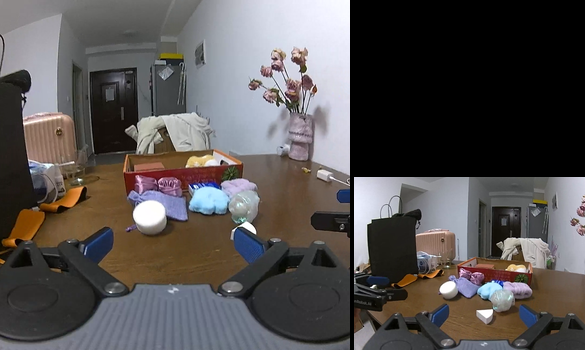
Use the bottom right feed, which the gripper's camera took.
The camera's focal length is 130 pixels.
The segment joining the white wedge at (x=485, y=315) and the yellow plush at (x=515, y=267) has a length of 39.8 centimeters.
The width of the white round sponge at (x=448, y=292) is 5.9 centimeters.
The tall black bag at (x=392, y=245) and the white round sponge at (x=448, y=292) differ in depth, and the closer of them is the white round sponge.
